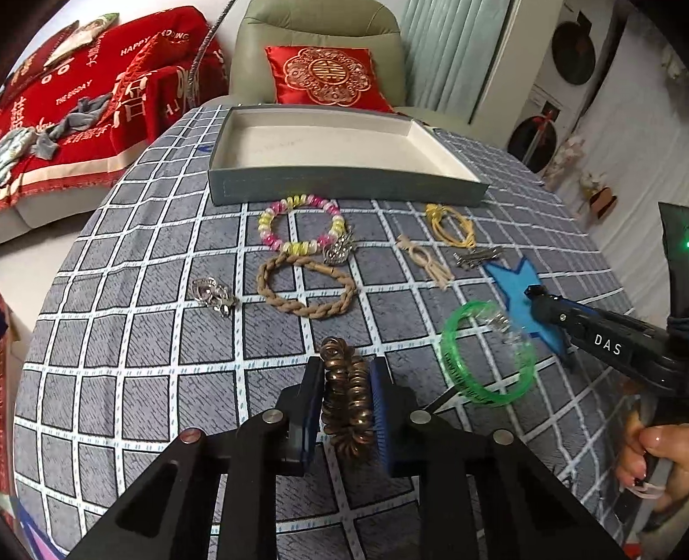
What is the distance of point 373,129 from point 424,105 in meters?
0.971

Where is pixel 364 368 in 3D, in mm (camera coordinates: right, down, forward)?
(9, 39, 116)

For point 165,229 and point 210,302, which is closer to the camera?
point 210,302

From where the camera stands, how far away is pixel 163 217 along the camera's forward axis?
197 mm

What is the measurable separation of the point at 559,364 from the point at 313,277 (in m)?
0.216

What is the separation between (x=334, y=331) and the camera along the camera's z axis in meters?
0.157

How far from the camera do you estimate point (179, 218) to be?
0.198m

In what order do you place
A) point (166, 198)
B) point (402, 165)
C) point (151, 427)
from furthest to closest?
point (402, 165) → point (166, 198) → point (151, 427)

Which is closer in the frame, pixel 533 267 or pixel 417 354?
pixel 417 354

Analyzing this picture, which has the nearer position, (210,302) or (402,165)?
(210,302)

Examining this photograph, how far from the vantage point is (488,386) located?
0.148 meters

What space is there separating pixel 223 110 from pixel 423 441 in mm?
546

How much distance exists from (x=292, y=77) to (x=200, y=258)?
0.867 meters

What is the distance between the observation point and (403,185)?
24.7cm

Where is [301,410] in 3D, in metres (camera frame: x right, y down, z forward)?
(-0.014, 0.041, 0.078)

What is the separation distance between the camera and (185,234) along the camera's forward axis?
0.612 feet

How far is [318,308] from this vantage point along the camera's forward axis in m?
0.157

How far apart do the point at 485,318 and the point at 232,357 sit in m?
0.172

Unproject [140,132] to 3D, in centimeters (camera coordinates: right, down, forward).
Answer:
(-64.3, -47.7, 58.4)

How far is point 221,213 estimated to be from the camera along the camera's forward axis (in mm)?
207

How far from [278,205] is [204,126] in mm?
285

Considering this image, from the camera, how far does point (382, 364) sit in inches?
4.20

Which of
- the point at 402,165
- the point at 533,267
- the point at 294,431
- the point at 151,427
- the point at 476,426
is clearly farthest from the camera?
the point at 402,165
